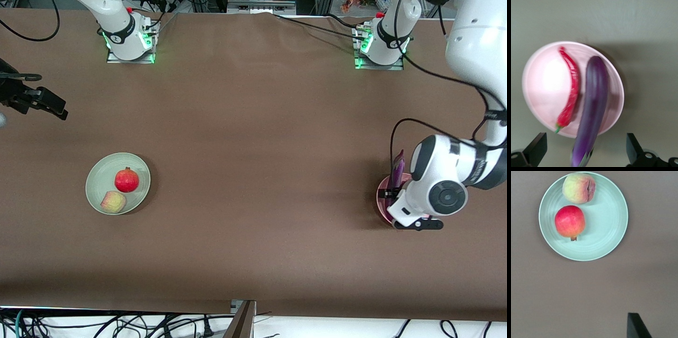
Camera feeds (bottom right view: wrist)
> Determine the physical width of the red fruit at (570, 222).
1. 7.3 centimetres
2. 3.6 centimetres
1
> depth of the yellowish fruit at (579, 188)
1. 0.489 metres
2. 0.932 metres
1
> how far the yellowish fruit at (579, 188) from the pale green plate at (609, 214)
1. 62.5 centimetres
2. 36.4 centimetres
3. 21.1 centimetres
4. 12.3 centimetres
4
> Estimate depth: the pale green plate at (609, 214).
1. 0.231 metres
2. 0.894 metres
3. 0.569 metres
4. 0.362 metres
3
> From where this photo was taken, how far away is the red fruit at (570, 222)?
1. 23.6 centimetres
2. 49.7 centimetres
2
